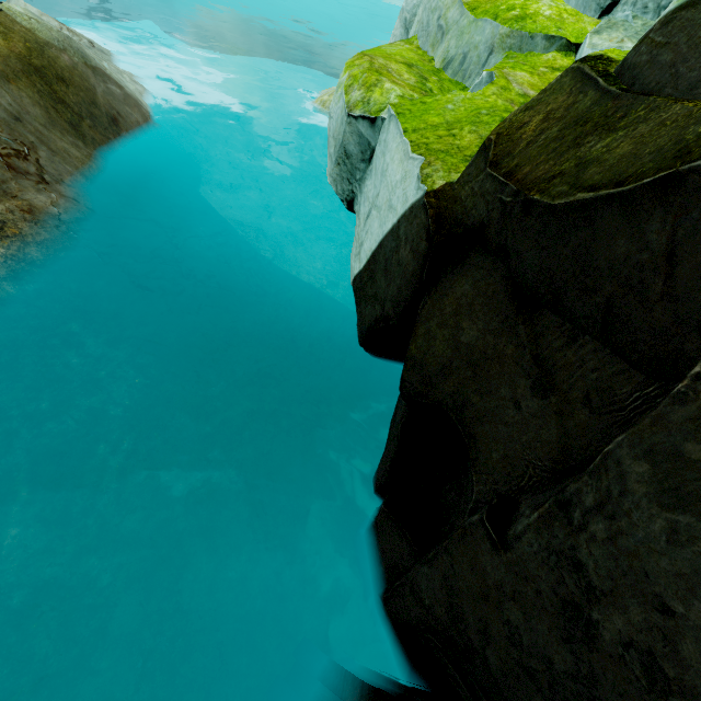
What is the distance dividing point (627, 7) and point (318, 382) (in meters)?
5.86

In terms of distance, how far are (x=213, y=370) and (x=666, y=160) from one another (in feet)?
15.1

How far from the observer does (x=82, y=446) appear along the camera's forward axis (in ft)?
12.1

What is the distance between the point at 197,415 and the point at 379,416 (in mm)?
2324

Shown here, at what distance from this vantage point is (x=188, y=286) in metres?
5.30

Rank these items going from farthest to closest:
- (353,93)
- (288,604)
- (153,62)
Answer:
(153,62) → (353,93) → (288,604)

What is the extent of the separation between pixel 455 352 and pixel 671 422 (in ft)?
4.11

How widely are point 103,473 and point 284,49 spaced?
33.4 meters

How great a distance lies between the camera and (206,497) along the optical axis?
3.74 m

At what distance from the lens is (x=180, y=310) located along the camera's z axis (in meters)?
5.00

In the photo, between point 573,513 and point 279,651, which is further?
point 279,651

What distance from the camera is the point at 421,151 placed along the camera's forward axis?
9.59ft

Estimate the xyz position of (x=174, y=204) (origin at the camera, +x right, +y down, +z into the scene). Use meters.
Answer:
(-3.27, -2.72, 6.52)

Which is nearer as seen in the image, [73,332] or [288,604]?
[288,604]

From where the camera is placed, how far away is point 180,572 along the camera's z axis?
10.8ft

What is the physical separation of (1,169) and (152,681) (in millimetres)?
6330

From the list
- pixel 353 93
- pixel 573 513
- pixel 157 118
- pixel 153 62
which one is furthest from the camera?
pixel 153 62

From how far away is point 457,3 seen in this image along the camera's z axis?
4832 millimetres

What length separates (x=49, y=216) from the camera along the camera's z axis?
4.93 meters

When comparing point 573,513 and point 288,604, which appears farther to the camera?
point 288,604

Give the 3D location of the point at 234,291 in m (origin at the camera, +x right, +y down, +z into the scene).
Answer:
(-1.85, -0.94, 5.61)

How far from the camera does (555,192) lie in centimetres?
172

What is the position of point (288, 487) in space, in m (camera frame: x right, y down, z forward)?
(-0.70, 1.56, 3.98)
